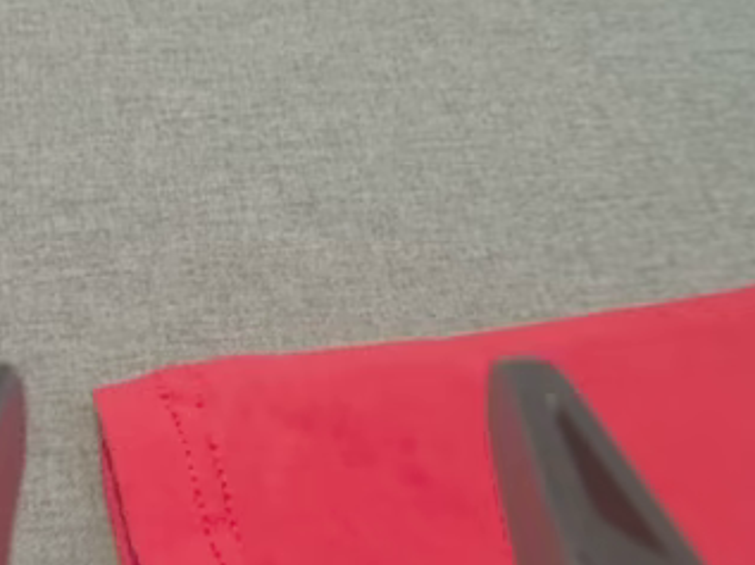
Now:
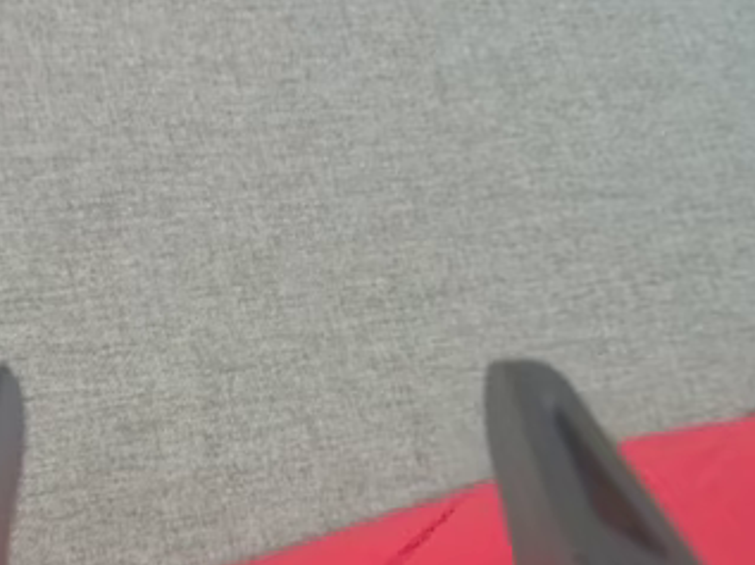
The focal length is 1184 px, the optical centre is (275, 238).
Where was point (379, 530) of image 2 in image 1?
out of view
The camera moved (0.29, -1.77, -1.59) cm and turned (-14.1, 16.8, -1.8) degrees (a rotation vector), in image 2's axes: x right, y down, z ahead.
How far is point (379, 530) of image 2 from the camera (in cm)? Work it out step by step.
In image 1: out of view, so can't triangulate
Depth ≈ 22.0 cm
